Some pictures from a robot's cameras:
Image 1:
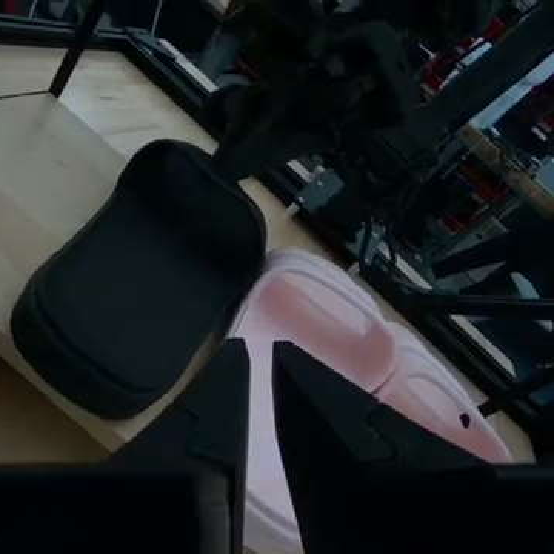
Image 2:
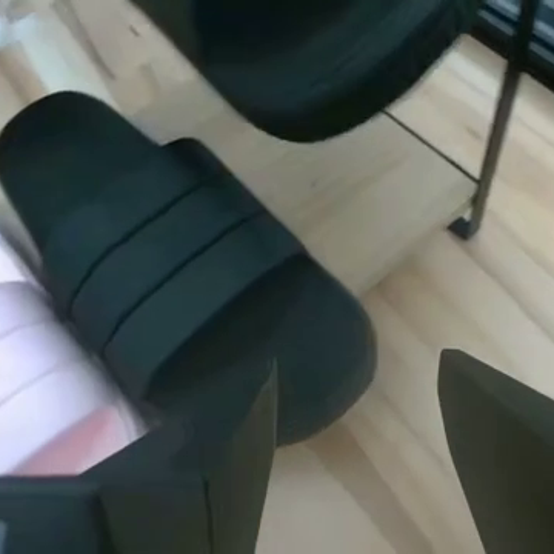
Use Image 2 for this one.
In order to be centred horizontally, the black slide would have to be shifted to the right.
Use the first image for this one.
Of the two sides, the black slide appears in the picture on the left.
